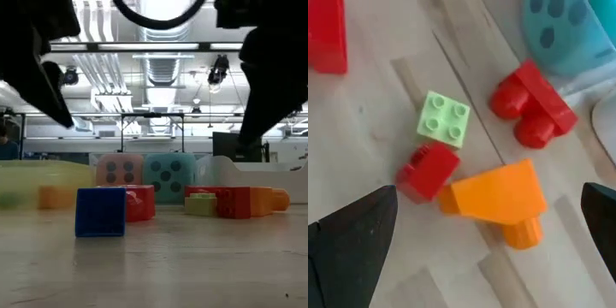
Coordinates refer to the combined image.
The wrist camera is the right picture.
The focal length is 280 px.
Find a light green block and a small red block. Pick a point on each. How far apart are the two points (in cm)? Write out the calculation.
Light green block: at (444, 118), depth ≈ 18.4 cm
Small red block: at (428, 169), depth ≈ 16.0 cm
Offset across the image ≈ 3.3 cm
Depth offset = 18.4 − 16.0 = 2.4 cm
Distance = √(offset across the image² + depth offset²) = √(3.3² + 2.4²) = 4.1 cm
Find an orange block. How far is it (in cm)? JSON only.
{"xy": [499, 198], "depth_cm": 17.6}
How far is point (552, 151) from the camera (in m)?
0.243
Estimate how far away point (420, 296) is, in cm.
17.3
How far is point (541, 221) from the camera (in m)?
0.222
